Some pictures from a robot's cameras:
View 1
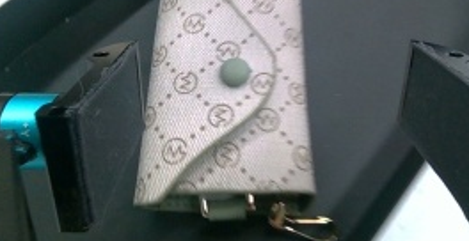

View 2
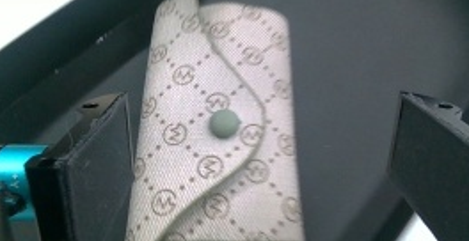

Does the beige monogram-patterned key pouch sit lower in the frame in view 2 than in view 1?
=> Yes
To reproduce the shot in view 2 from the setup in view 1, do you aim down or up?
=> Up
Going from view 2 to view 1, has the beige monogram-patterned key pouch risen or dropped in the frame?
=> Risen
